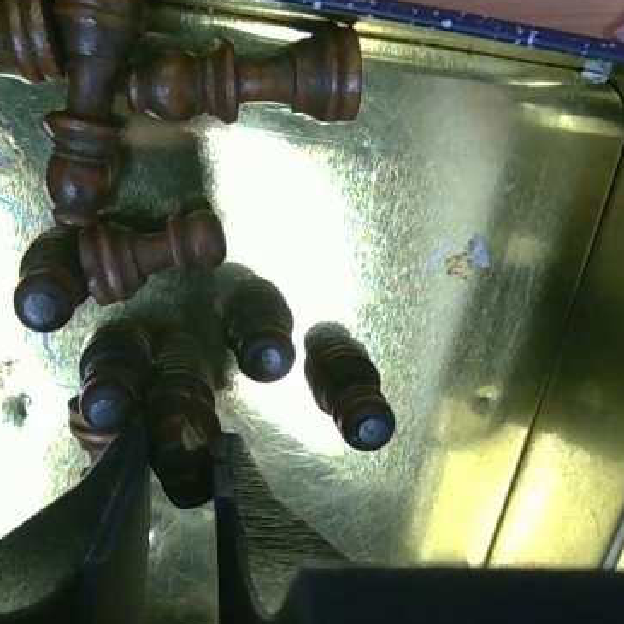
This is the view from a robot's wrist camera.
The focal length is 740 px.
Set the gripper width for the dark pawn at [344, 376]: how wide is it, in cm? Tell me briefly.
1.5 centimeters wide.

